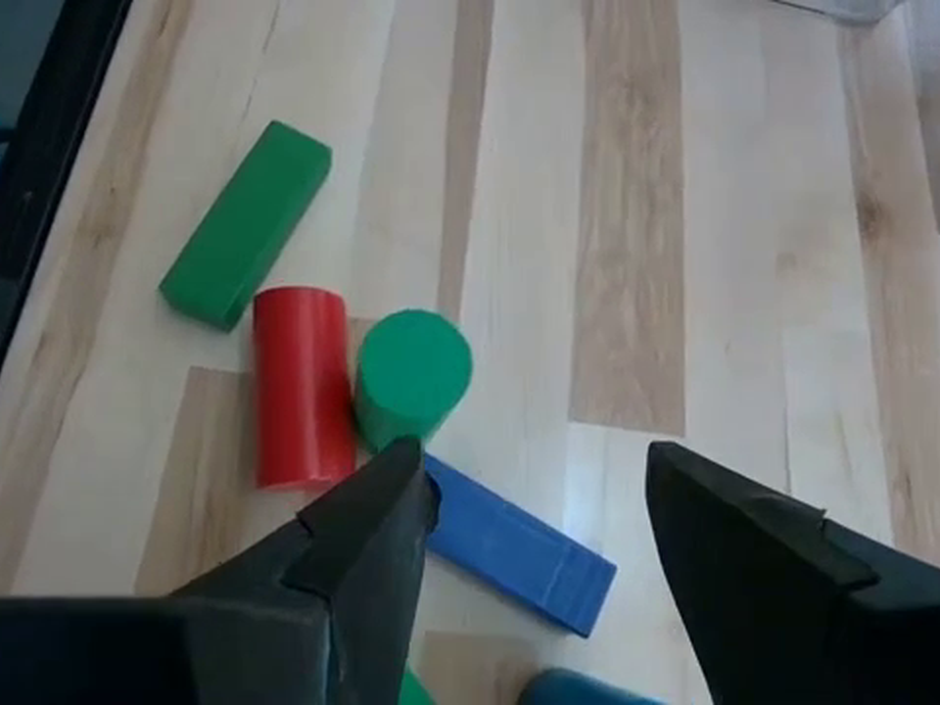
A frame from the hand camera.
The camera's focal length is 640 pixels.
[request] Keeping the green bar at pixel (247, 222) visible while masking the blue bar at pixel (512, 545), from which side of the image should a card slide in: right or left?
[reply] right
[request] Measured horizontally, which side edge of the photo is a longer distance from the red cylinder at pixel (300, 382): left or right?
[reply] right
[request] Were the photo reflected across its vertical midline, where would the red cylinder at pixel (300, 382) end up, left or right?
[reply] right
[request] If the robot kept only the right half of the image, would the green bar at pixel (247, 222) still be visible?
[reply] no
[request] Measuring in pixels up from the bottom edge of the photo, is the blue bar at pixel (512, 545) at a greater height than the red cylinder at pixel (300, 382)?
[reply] no
